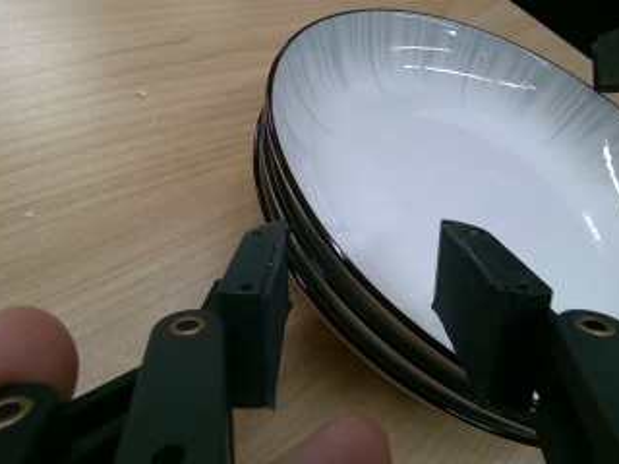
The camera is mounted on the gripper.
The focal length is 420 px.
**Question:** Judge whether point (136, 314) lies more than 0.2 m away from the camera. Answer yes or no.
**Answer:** no

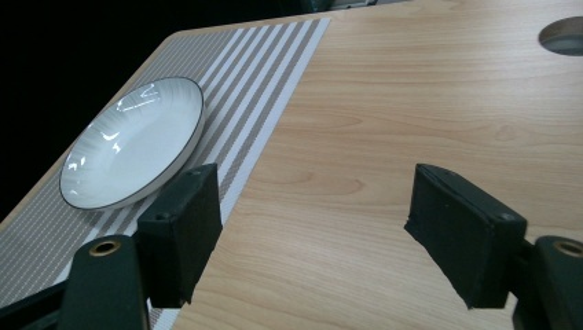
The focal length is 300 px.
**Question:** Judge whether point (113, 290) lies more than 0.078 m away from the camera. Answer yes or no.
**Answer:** no

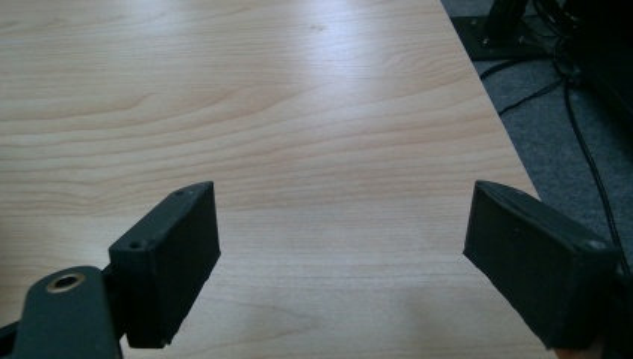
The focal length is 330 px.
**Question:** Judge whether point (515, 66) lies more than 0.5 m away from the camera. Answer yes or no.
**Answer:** yes

